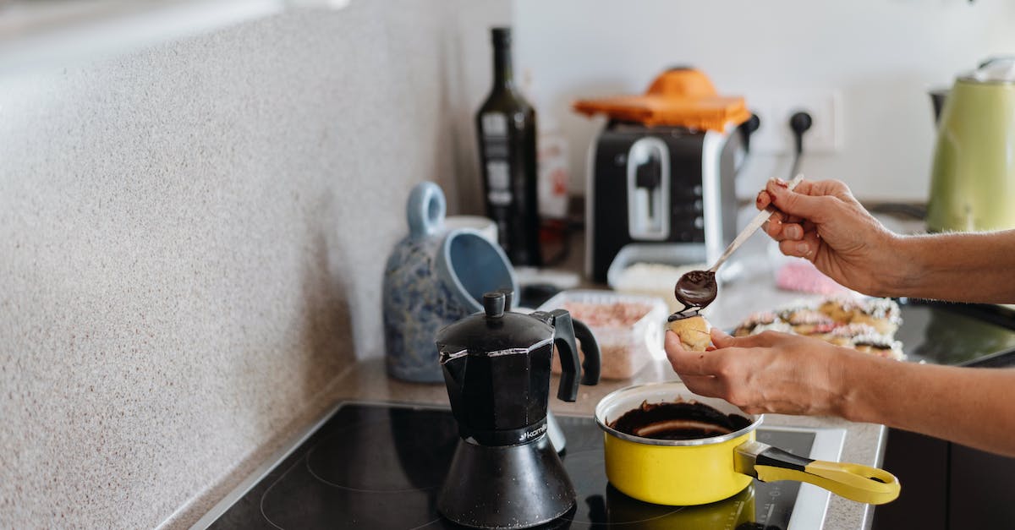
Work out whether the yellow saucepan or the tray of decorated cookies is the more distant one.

tray of decorated cookies

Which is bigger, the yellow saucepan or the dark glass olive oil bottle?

dark glass olive oil bottle

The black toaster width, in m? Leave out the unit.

0.2

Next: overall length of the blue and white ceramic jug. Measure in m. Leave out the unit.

0.2

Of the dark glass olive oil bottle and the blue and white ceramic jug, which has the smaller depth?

blue and white ceramic jug

